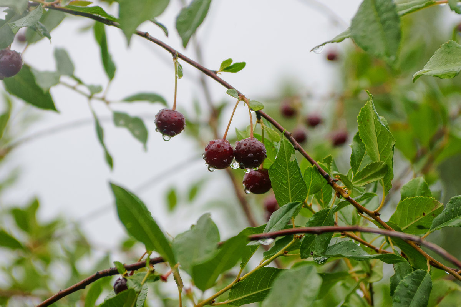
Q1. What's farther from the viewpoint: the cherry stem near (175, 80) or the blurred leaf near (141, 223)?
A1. cherry stem

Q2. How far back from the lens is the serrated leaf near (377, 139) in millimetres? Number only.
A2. 249

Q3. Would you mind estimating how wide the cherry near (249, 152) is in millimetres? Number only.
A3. 17

